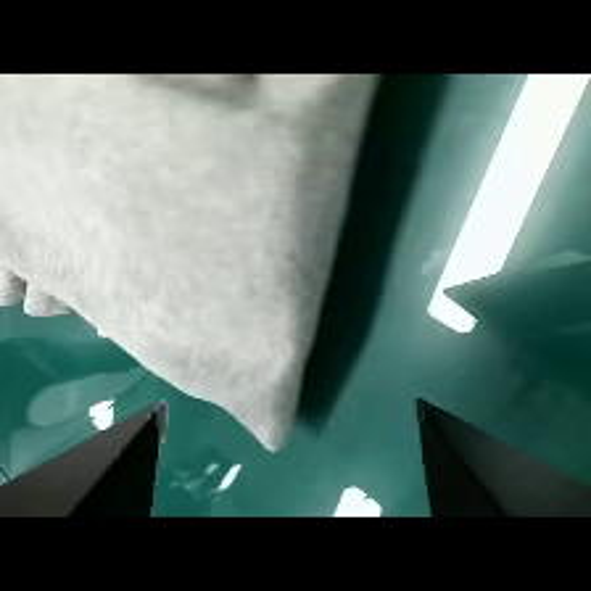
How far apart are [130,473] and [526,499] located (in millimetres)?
85

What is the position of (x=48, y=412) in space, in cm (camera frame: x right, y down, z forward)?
(-14.3, 5.8, 41.7)

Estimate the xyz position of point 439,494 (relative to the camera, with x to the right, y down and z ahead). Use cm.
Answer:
(4.5, 4.1, 14.9)

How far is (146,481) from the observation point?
0.508 ft

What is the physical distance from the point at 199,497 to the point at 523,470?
219 millimetres

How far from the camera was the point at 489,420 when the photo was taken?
0.647 ft

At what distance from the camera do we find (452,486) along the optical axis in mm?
140

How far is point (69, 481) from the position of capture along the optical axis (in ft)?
0.389

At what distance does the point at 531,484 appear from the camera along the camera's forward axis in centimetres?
11.2

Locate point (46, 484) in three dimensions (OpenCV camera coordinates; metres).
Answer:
(-0.041, 0.030, 0.117)

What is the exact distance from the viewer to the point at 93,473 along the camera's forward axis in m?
0.124

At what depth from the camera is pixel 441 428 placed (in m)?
0.144

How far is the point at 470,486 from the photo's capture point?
0.129 meters

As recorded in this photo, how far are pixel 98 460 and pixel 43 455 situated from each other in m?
0.338

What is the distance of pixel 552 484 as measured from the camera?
112 mm
